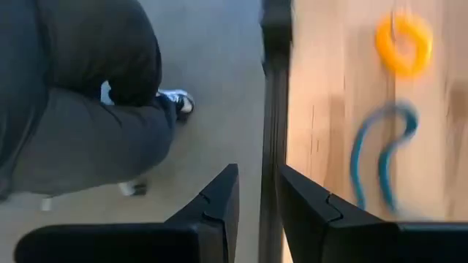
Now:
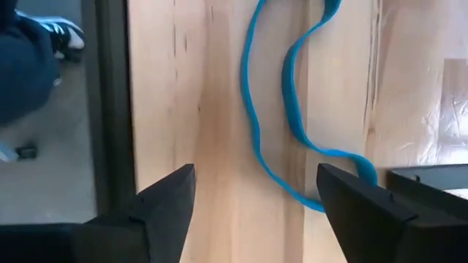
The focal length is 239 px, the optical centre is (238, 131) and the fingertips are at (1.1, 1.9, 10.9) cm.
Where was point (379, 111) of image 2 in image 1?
[455, 195]
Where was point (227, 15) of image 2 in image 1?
[342, 130]
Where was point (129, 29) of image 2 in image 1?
[287, 138]
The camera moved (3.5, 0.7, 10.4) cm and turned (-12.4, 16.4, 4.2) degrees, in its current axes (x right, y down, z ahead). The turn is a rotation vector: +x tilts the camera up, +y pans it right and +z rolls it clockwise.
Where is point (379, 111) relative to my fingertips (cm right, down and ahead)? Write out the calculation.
Same point in image 1: (455, 195)
Lens distortion: small, but there's too little parallax to triangulate reliably
Depth by eye: about 14.3 cm
Right of the camera = (x - centre x) * depth / focal length = (379 - 238) * 14.3 / 239 = 8.4 cm
Down from the camera = (y - centre y) * depth / focal length = (111 - 131) * 14.3 / 239 = -1.2 cm
Offset = (right, down, depth) - fingertips = (8.4, -1.2, 14.3) - (1.1, 1.9, 10.9) = (7.3, -3.1, 3.4) cm
Between the fingers? no
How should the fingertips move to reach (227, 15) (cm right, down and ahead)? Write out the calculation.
Same point in image 1: (342, 130)
Lens distortion: small
Without the rotation = (342, 130) rotated by (12.4, -16.4, -4.2) degrees = (267, 74)
Disparity in y = 74 - 15 = 59 px
Pixels from centre = 74 - 131 = -57 px
Depth = (focal length * move down - pixels from centre * move ahead) / disparity = (239 * 0.7 - (-57) * 10.4) / 59 = (167.3 - (-592.8)) / 59 = 760.1 / 59 = 12.9 cm
Right of the camera = (x - centre x) * depth / focal length = (227 - 238) * 12.9 / 239 = -0.6 cm
Down from the camera = (y - centre y) * depth / focal length = (15 - 131) * 12.9 / 239 = -6.3 cm
Offset = (right, down, depth) - fingertips = (-0.6, -6.3, 12.9) - (1.1, 1.9, 10.9) = (-1.7, -8.2, 2.0) cm
Between the fingers? no
